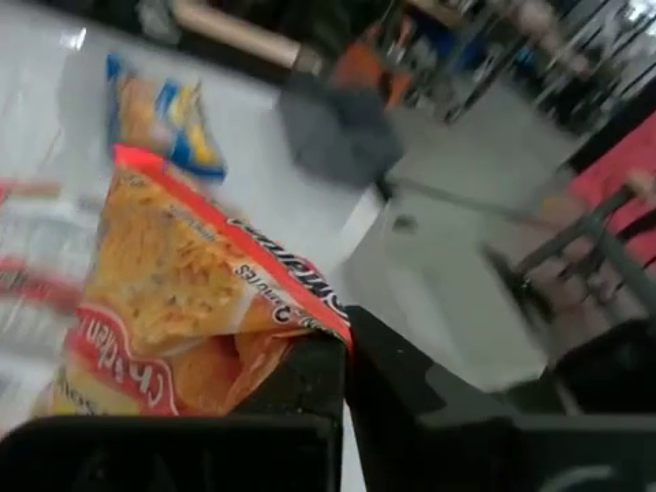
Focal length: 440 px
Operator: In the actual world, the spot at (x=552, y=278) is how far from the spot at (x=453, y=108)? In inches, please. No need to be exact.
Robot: 71 inches
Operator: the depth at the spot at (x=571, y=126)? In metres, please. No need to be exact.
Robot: 4.61 metres
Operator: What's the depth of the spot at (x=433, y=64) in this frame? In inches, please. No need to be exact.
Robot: 144 inches
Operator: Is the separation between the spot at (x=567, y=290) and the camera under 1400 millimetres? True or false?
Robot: false
